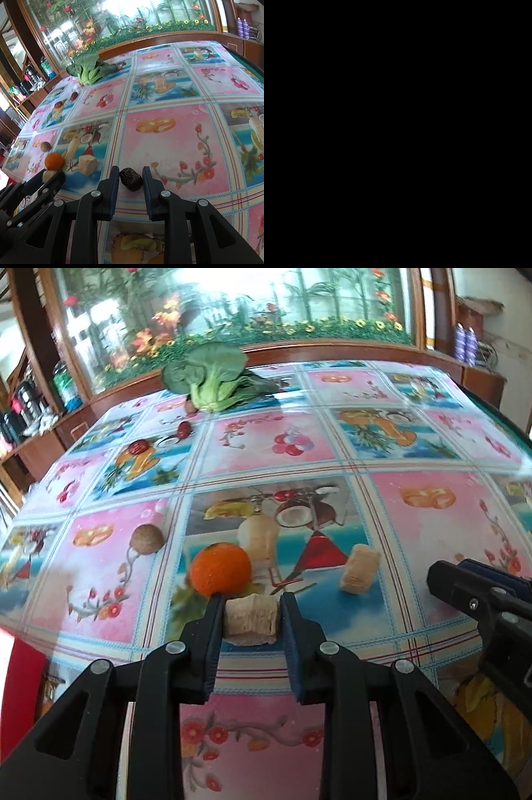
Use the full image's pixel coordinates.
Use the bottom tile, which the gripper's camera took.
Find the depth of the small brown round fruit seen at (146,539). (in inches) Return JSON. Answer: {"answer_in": 6.2}
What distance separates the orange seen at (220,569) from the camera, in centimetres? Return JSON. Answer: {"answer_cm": 12.6}
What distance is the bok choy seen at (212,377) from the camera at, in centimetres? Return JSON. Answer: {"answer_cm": 28.2}
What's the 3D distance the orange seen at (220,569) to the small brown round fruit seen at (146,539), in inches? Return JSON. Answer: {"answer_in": 2.6}
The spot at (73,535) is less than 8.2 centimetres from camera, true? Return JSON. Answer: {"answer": false}
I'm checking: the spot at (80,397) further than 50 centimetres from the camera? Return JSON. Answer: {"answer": true}
